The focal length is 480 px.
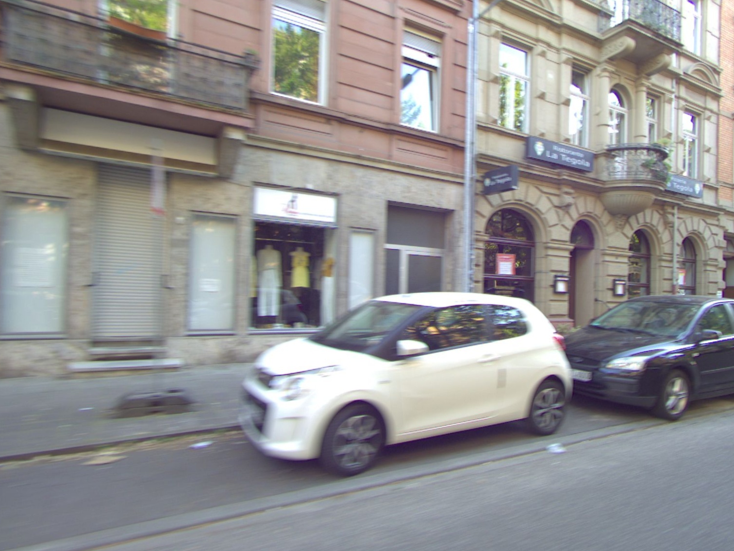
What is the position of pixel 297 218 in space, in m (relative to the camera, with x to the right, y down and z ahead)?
(-1.29, -1.03, 9.20)

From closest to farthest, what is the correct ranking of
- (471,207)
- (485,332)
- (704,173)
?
(485,332), (471,207), (704,173)

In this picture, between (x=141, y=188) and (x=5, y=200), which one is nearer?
(x=5, y=200)

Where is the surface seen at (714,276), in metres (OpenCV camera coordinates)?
(12.31, 0.02, 16.10)

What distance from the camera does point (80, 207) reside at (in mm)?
7631

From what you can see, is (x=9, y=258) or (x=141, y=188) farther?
(x=141, y=188)

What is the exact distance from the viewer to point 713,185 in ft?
52.7

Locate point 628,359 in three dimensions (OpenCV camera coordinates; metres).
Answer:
(3.25, 1.00, 5.69)

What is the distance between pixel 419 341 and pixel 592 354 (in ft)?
9.29

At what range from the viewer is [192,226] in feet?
27.9

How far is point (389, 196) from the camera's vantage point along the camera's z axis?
10.1 meters

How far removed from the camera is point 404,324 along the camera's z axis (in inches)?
167

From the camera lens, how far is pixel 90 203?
26.0ft

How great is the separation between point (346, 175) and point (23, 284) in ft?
18.1

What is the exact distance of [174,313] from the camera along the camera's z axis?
8.20m

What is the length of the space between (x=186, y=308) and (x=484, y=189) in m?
6.82

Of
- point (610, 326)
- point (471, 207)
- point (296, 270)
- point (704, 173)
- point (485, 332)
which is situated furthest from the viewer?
point (704, 173)

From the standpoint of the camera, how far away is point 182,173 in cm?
827

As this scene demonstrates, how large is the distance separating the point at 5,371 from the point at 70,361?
776mm

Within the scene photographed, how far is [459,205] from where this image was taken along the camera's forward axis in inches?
429

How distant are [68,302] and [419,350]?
5.99m

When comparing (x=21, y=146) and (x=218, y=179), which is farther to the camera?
(x=218, y=179)

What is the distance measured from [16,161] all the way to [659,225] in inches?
633
